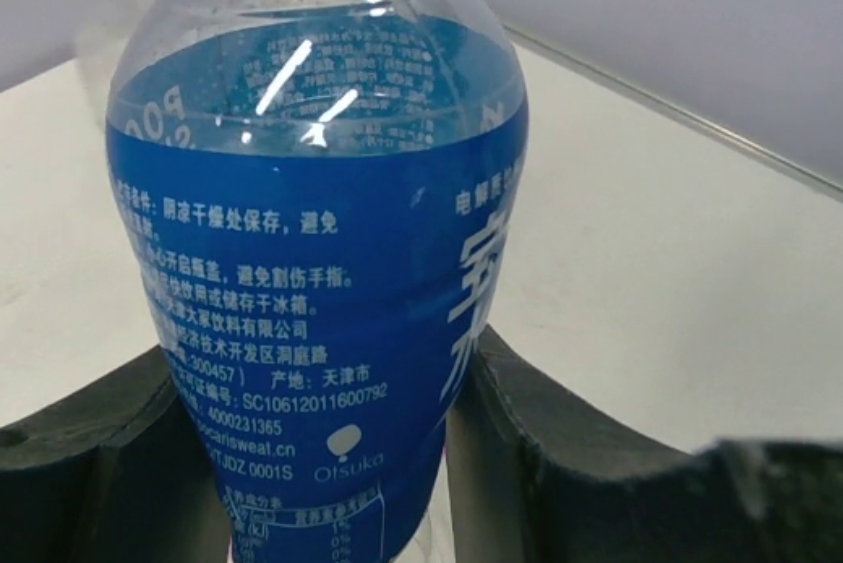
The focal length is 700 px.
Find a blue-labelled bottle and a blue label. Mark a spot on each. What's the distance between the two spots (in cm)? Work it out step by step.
Blue-labelled bottle: pixel (320, 103), depth ≈ 7.3 cm
Blue label: pixel (320, 260), depth ≈ 7.4 cm
Difference across the image ≈ 1.6 cm
Depth difference = 7.4 - 7.3 = 0.1 cm
Straight-line distance = √(difference across the image² + depth difference²) = √(1.6² + 0.1²) = 1.6 cm
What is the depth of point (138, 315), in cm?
47.0
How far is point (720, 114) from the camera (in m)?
0.674
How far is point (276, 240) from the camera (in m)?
0.073
